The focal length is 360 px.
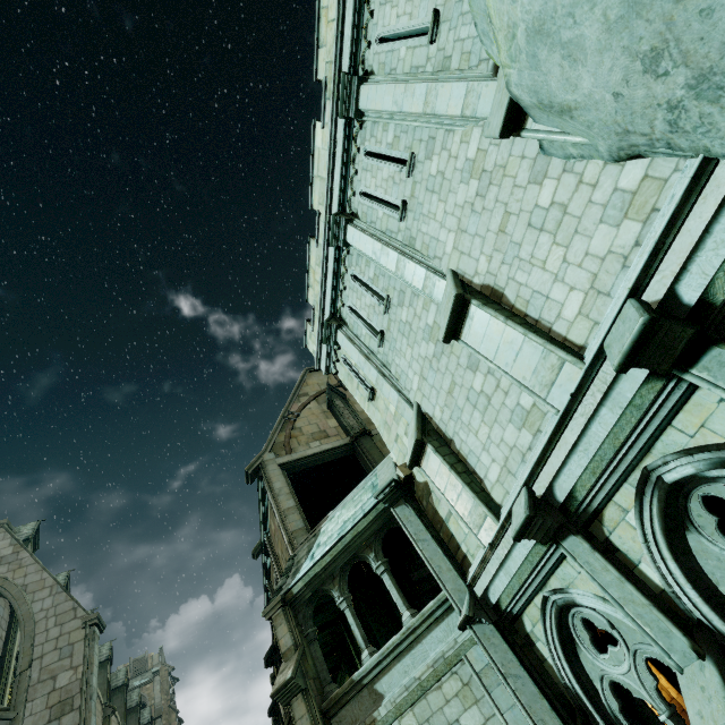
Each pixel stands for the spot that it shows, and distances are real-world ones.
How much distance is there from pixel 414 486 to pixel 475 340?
5.15 metres

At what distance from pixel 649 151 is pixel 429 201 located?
4332mm

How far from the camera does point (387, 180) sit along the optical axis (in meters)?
8.78

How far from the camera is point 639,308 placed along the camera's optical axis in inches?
147

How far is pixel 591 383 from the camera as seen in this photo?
15.0 ft

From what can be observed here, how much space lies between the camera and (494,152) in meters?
5.86

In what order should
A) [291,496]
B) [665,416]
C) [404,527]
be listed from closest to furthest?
[665,416]
[404,527]
[291,496]

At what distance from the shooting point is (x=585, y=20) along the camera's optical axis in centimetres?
309

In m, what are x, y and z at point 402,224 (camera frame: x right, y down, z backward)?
(0.95, -3.25, -8.57)

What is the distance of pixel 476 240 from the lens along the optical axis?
6.47 metres

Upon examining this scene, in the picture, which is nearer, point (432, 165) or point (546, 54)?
point (546, 54)

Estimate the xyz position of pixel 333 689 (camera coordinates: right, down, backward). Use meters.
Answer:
(-0.69, 7.83, -8.69)

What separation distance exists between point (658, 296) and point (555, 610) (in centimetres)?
549

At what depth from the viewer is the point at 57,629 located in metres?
13.4

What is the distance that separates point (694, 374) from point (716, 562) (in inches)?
96.1

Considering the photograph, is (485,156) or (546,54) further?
(485,156)

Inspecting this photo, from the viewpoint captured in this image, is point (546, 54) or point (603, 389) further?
point (603, 389)

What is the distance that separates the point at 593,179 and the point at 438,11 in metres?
4.73

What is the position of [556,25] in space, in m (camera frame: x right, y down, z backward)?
(1.76, -3.06, -3.29)

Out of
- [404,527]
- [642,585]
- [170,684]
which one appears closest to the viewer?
[642,585]

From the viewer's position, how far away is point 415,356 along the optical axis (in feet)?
29.0

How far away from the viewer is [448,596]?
7609 mm

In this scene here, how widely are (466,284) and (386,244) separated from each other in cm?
299
